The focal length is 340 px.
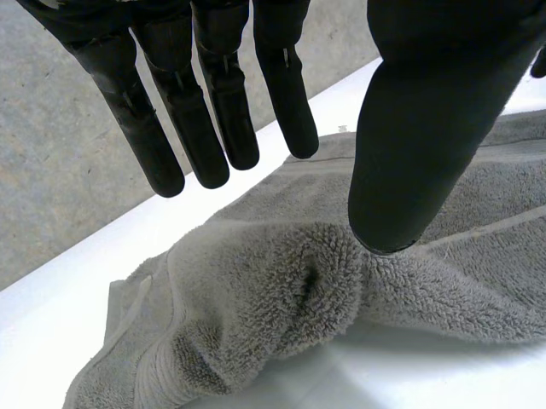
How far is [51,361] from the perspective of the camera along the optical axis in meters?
0.346

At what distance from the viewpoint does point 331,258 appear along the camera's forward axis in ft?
0.466

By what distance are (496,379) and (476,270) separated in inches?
2.45

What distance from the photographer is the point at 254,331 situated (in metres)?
0.163

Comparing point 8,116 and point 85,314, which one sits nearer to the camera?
point 85,314

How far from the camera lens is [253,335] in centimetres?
16.3

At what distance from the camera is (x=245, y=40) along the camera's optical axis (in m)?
0.694

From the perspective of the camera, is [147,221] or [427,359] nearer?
[427,359]

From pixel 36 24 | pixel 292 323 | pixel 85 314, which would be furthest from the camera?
pixel 36 24

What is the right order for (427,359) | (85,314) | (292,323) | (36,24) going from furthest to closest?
(36,24) > (85,314) > (427,359) > (292,323)

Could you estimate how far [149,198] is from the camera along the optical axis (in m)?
0.658

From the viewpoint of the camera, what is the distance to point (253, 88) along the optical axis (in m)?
0.731

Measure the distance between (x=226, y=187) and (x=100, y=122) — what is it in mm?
262

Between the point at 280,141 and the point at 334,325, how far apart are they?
511 millimetres

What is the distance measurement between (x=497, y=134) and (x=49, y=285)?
629 millimetres

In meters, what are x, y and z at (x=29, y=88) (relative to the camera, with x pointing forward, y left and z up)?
(0.525, 0.387, 0.189)

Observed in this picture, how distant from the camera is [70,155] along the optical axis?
0.576m

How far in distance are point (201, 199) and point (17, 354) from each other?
30.4cm

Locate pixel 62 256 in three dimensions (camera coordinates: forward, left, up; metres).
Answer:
(0.585, 0.372, -0.087)

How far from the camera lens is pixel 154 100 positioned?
0.631m

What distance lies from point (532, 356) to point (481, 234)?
0.256 feet

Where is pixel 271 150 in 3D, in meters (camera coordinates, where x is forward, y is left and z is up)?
(0.611, 0.004, 0.104)

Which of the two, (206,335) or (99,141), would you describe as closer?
(206,335)
